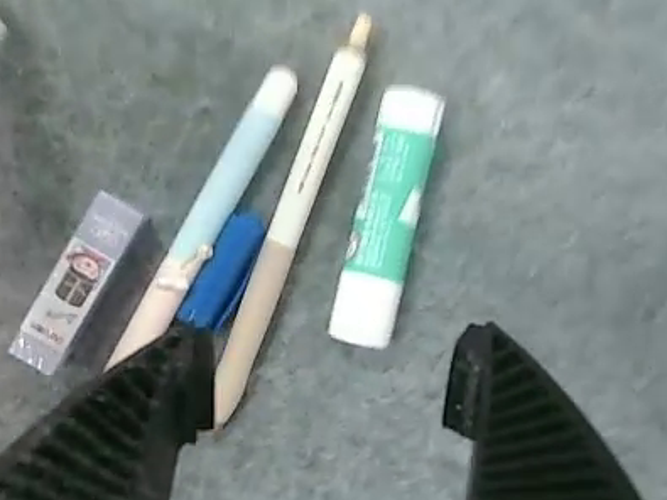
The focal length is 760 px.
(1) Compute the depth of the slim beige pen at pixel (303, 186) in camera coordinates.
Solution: The slim beige pen at pixel (303, 186) sits about 24 cm away.
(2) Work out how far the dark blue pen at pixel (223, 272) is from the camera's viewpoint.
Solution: Estimated at 24 cm.
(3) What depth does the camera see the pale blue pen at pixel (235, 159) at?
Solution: Approximately 24 cm.
